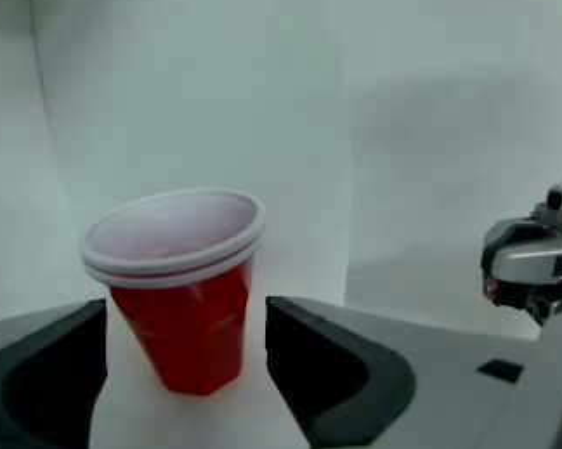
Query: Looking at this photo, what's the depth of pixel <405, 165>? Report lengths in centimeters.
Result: 16.5 cm
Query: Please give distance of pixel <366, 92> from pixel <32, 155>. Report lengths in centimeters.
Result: 26.1 cm
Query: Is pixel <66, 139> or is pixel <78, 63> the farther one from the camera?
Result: pixel <66, 139>
